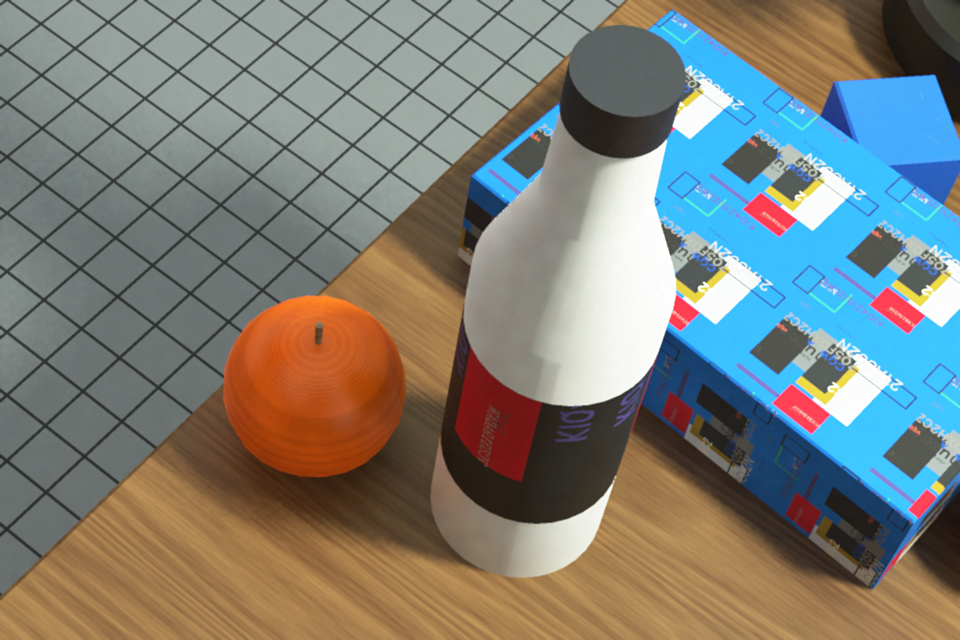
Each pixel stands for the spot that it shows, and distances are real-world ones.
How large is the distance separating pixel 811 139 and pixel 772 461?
4.94 inches

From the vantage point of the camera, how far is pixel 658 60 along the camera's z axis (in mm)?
512

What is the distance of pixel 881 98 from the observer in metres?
0.766

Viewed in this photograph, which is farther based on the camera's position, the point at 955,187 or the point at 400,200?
the point at 400,200

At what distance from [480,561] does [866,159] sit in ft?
0.674

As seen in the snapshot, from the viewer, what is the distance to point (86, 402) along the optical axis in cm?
141.1

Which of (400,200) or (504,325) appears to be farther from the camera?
(400,200)

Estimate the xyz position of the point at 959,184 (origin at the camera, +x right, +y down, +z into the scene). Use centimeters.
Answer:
(19.0, -5.4, 80.0)

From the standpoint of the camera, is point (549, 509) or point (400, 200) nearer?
point (549, 509)

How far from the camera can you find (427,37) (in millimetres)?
1626

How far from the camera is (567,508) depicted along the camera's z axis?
2.124 ft

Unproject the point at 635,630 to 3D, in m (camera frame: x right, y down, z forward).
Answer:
(0.052, 0.104, 0.680)

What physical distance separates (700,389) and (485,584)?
0.100m

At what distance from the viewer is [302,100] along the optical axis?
1578 millimetres

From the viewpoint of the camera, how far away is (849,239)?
0.715 m

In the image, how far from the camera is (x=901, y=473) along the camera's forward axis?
0.665 metres

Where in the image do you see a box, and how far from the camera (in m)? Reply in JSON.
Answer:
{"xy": [793, 307], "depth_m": 0.696}

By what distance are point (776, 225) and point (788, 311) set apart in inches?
1.43
